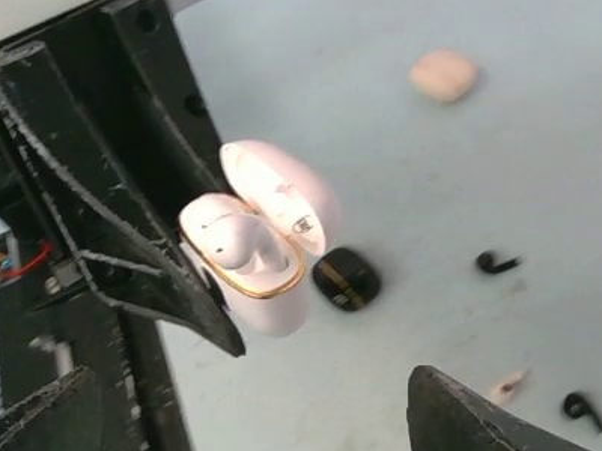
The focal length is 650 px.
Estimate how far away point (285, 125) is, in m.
0.618
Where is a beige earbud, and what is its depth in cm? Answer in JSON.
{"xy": [507, 385], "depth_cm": 43.6}
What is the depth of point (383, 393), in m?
0.461
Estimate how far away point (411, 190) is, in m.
0.538
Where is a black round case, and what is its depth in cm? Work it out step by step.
Location: (348, 280)
Endpoints: (327, 299), (366, 260)
Size in the image = √((366 - 327)² + (299 - 260)²) = 55 px
True size ≈ 4.2 cm
Depth = focal length · true size / size in the image = 650 · 4.2 / 55 = 49.6 cm
